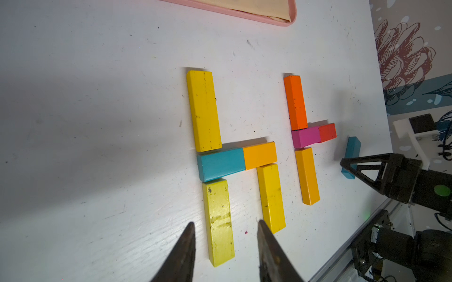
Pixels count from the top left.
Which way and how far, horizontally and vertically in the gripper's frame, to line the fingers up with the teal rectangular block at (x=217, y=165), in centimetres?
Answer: 0.9 centimetres to the left, 2.5 centimetres down
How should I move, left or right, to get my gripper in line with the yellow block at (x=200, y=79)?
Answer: left
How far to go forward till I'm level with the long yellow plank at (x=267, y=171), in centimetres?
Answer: 12.2 centimetres
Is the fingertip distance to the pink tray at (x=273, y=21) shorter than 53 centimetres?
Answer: yes
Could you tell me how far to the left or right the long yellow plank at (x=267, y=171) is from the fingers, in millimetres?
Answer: 62 millimetres to the right
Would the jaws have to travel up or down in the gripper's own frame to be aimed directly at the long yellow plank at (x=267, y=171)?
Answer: down
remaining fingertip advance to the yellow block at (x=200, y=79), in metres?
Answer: 0.136 metres
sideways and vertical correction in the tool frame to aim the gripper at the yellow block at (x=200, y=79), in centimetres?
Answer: 2.9 centimetres to the left, 6.1 centimetres up
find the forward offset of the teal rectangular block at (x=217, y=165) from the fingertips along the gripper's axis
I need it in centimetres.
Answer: 9.4 centimetres
